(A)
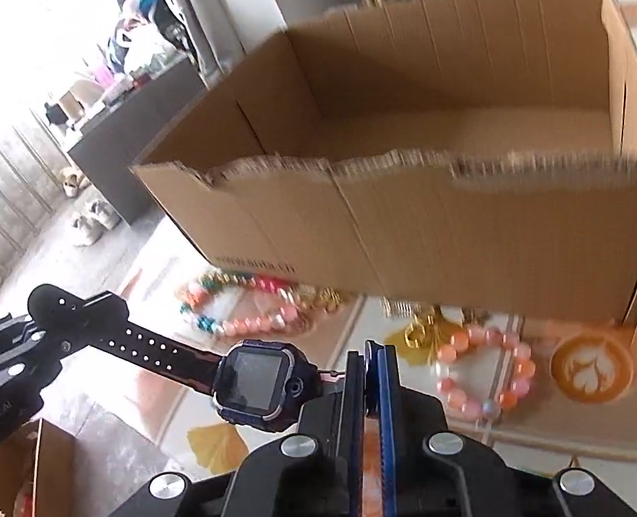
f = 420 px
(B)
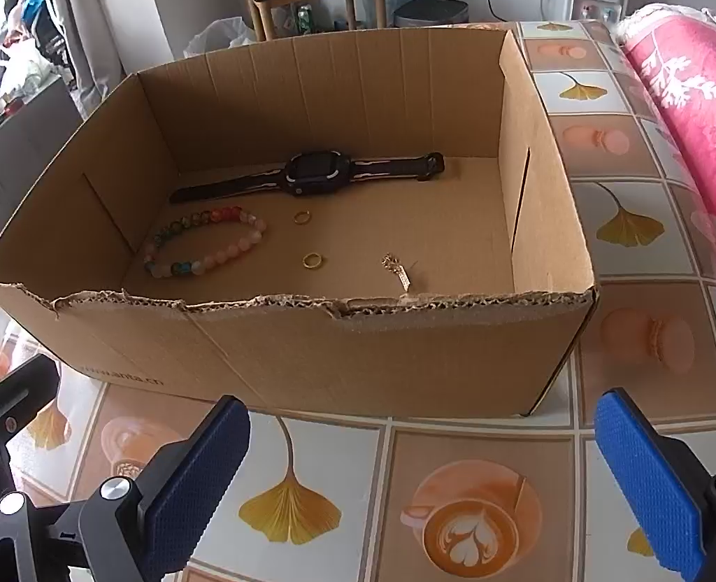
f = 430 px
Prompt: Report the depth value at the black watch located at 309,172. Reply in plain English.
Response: The camera is 31.4 cm from the black watch located at 309,172.

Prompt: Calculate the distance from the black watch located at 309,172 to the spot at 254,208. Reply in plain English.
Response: approx 5.1 cm

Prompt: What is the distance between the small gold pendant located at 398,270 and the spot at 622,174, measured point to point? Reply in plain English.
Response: About 19.6 cm.

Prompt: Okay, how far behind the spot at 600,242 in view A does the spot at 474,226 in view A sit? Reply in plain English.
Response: That's about 2.8 cm.

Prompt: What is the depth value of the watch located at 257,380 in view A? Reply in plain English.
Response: 18.8 cm, roughly.

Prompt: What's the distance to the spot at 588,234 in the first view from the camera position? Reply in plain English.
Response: Close to 14.1 cm.

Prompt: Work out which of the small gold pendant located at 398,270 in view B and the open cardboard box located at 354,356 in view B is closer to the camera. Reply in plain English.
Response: That's the open cardboard box.

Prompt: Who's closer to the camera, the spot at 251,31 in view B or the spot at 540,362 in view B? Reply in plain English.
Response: That's the spot at 540,362 in view B.

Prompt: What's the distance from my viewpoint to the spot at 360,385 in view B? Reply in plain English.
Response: Looks like 18.0 cm.

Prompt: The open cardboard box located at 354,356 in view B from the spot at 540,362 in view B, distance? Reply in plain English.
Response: About 6.8 cm apart.

